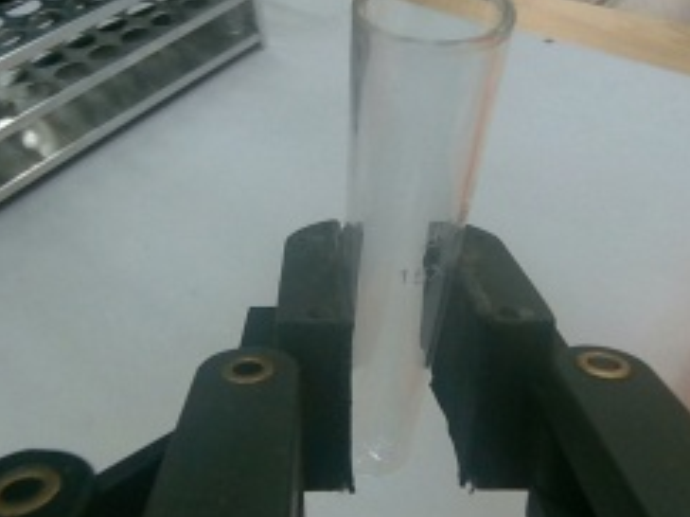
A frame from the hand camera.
Depth reading at the spot at 682,214? about 28.9 cm
Where along the depth axis is the spot at 143,333, counting from the camera? about 26.9 cm
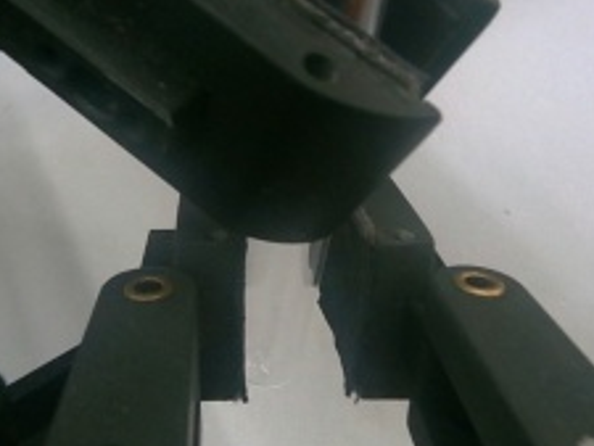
Depth reading at the spot at 584,25? about 30.5 cm
Where along the depth axis is the spot at 125,62, counting from the camera? about 6.2 cm
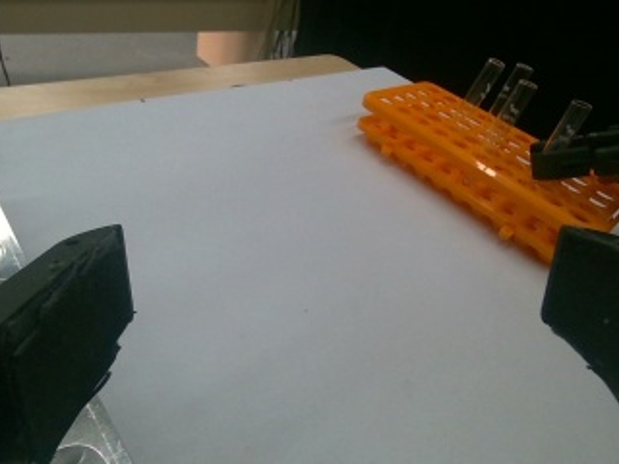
Depth reading at the spot at 254,414? about 20.6 cm
Where along the depth axis is the spot at 39,227, counting from the camera? about 26.1 cm
